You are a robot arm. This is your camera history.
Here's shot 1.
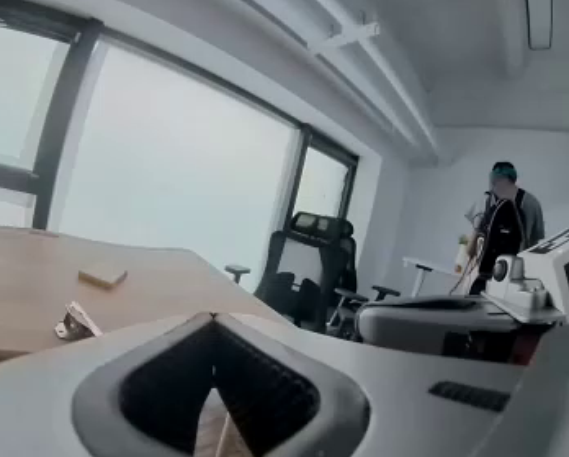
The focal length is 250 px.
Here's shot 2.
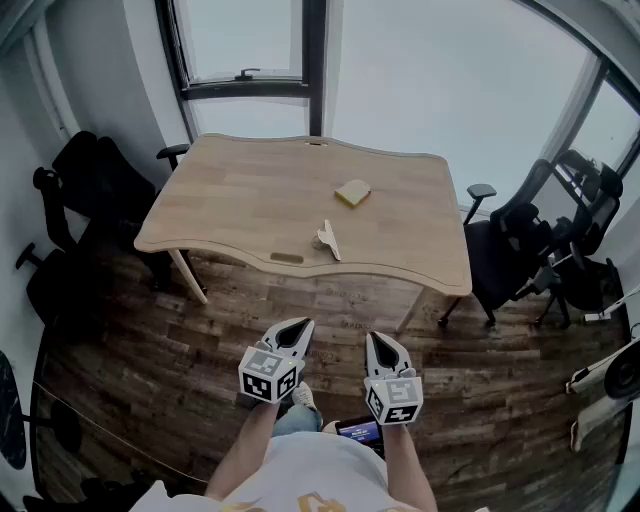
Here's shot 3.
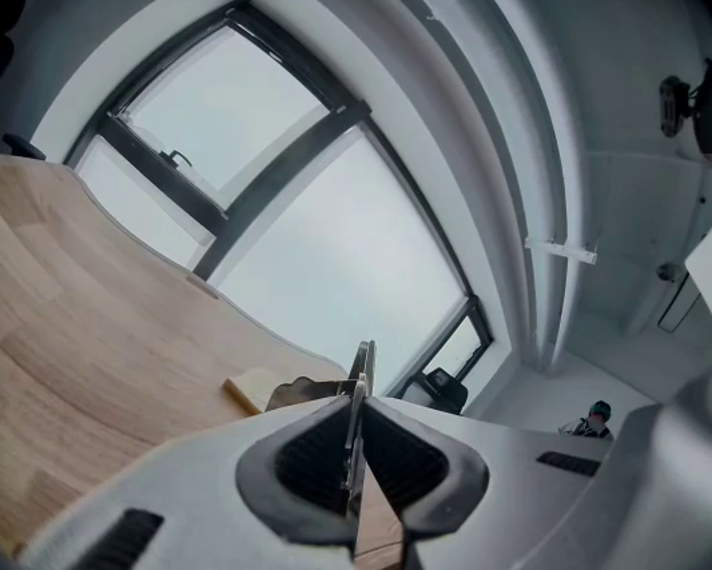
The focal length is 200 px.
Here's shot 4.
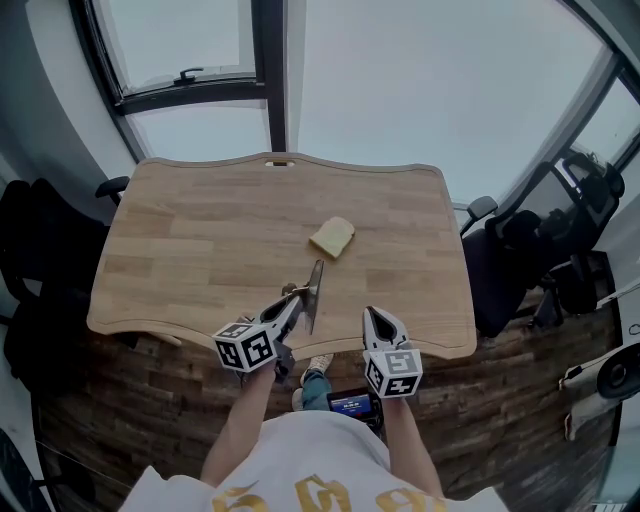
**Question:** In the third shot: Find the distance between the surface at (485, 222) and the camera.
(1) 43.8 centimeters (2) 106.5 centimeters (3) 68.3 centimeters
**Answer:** (2) 106.5 centimeters

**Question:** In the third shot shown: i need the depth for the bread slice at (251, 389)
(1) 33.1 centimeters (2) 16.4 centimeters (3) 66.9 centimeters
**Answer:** (1) 33.1 centimeters

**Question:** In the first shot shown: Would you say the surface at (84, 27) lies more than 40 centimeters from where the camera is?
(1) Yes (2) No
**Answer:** (1) Yes

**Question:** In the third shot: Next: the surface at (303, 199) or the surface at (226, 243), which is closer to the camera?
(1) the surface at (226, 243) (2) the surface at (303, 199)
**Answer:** (1) the surface at (226, 243)

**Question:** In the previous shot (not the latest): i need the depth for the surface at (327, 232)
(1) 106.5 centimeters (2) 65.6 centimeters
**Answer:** (1) 106.5 centimeters

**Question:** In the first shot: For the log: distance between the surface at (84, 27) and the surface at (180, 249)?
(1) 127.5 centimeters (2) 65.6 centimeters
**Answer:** (1) 127.5 centimeters

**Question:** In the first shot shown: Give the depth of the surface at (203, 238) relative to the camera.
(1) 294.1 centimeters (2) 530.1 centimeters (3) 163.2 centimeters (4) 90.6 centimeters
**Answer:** (3) 163.2 centimeters

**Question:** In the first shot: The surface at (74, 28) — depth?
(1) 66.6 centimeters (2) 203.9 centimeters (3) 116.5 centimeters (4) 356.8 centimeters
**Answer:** (1) 66.6 centimeters

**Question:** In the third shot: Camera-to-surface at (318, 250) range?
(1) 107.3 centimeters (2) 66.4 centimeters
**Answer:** (1) 107.3 centimeters

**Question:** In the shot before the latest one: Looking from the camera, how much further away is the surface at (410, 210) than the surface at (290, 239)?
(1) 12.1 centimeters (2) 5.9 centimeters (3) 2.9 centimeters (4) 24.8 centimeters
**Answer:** (4) 24.8 centimeters

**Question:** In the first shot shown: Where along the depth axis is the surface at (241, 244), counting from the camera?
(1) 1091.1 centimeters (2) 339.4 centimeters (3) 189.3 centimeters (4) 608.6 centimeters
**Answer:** (3) 189.3 centimeters

